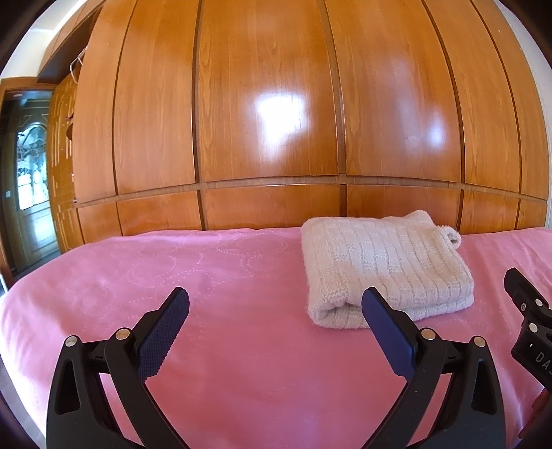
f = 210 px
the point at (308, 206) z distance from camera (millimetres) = 538
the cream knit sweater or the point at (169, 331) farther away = cream knit sweater
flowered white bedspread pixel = can't see any flowered white bedspread
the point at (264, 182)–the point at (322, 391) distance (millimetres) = 480
